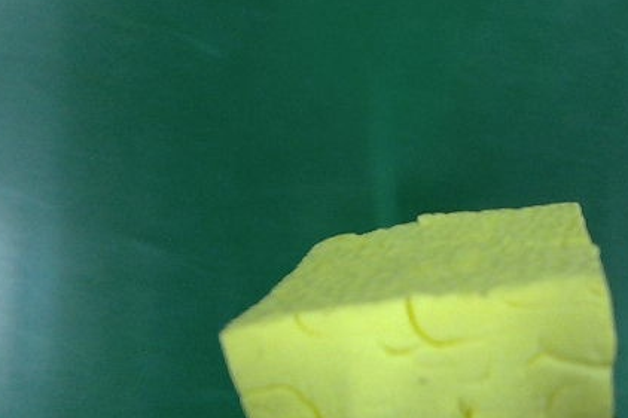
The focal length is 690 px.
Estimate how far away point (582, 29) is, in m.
0.208
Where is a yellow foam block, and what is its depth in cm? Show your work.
Location: (420, 374)
Opposite edges: (239, 393), (611, 376)
Size in pixels = √((611 - 239)² + (393 - 376)²) = 372 px
True size ≈ 6.0 cm
Distance = focal length × true size / size in pixels = 690 × 6.0 / 372 = 11.1 cm
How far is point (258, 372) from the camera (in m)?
0.112
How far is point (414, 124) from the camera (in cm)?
20.7
